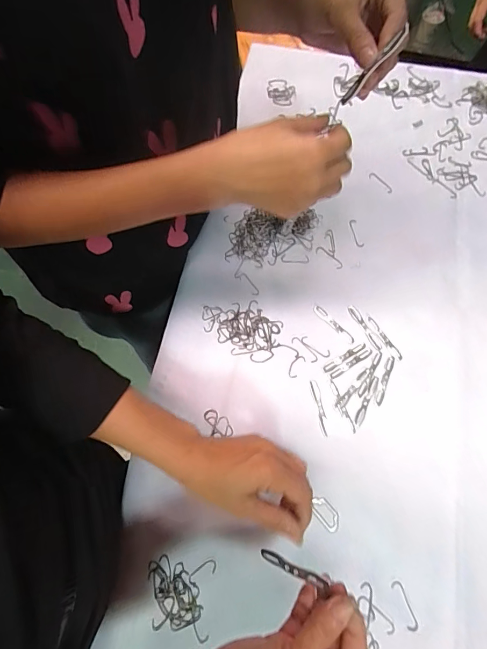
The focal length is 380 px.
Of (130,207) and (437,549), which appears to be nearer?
(130,207)

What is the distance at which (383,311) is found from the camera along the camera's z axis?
0.528m

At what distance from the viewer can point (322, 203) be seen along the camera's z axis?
1.941ft

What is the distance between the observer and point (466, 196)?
0.612 metres

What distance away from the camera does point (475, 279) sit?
55.4cm

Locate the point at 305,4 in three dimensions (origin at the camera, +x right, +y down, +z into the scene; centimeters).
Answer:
(5.4, -27.9, 33.1)

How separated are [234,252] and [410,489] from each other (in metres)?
0.384

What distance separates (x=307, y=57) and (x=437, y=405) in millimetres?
696

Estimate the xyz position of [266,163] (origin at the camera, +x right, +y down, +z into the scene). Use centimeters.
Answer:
(1.8, -12.2, 28.8)

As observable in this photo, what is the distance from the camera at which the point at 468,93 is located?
70.1 centimetres

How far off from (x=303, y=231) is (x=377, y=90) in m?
0.351

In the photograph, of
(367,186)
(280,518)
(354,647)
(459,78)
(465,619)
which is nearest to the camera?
(354,647)

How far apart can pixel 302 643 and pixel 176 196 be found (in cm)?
33.7

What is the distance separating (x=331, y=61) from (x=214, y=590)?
2.936 ft

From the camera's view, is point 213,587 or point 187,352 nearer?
point 213,587

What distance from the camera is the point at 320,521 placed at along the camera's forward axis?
0.434 m

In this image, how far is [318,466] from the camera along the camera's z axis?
1.492 feet

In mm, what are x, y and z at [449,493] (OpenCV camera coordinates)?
(240, 197, 444)

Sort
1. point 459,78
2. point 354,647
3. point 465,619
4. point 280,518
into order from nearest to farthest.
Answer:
point 354,647, point 280,518, point 465,619, point 459,78

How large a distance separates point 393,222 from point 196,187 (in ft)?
1.287

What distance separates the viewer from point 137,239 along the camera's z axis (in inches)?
18.49

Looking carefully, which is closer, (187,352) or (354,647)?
(354,647)

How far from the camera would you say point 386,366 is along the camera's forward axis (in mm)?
501
